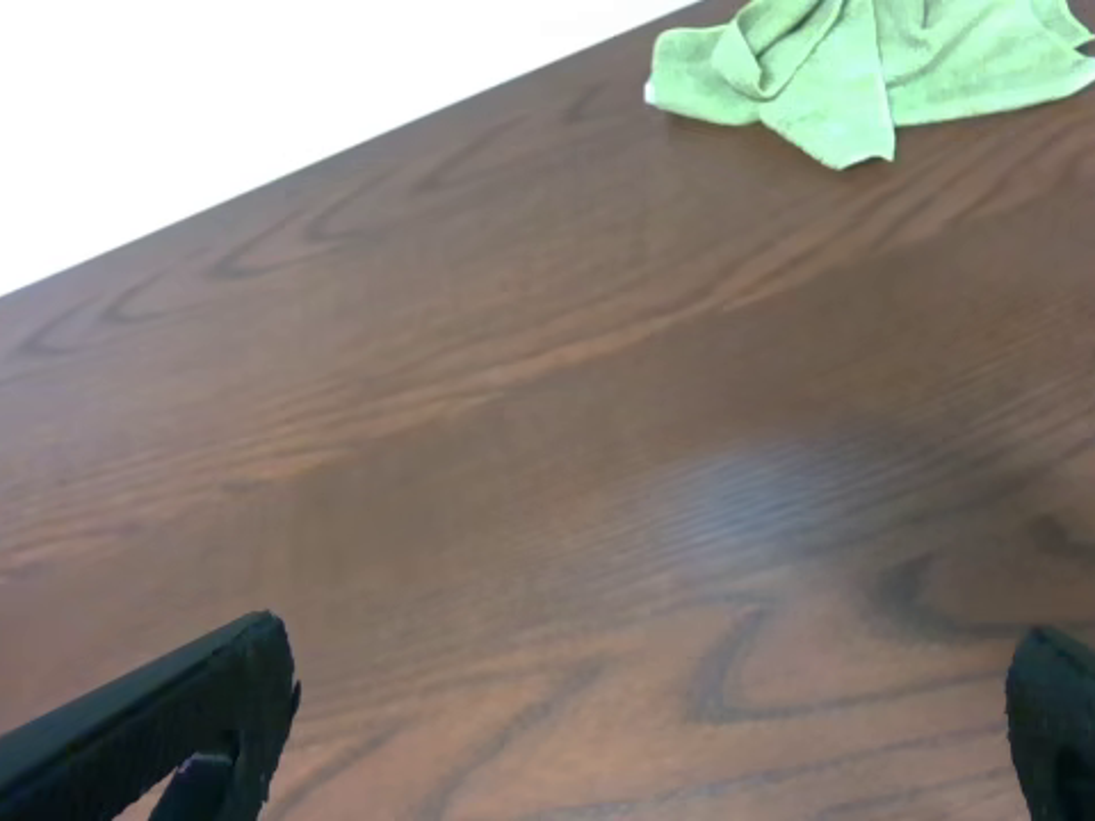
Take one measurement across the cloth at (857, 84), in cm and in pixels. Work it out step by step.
Real span ≈ 29.1 cm
Edges: (649, 84), (1089, 84)
Span in pixels = 1089 - 649 = 440 px
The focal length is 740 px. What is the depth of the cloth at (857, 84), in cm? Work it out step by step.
Depth = focal length × real span / span in pixels = 740 × 29.1 / 440 = 48.9 cm
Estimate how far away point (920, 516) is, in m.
0.348
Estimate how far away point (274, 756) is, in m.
0.094
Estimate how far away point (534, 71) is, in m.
0.661
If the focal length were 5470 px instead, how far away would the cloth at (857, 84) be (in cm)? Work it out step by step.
Depth = focal length × real span / span in pixels = 5470 × 29.1 / 440 = 361.8 cm
